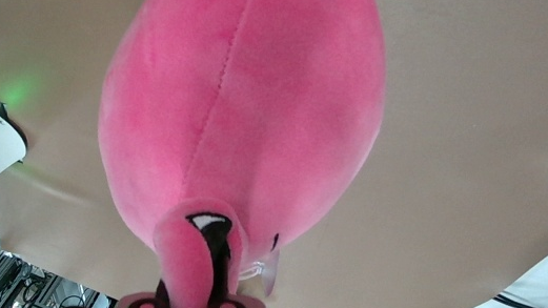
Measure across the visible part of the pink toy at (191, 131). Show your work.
Real size ≈ 11.2 cm
Edges: (105, 80), (326, 212)
Size in pixels = √((326 − 105)² + (212 − 80)²) = 257 px
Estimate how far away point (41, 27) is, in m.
0.62
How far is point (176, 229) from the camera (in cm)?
12.6
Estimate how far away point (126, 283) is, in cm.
121.7
